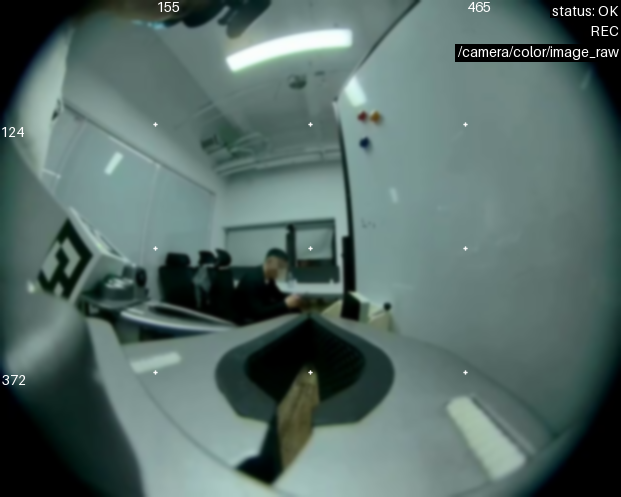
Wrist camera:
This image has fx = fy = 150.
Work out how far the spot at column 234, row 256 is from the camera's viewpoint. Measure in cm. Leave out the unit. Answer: 264
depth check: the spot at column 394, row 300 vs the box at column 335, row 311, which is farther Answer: box at column 335, row 311
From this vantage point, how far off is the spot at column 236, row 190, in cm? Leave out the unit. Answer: 263
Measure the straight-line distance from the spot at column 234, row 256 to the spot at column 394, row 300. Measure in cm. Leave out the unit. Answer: 289
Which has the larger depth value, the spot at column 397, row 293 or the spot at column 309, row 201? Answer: spot at column 309, row 201
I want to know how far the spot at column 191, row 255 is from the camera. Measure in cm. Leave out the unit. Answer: 193
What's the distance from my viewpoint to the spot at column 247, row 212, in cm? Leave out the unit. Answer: 254
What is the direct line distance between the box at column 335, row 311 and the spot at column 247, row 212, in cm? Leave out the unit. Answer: 263
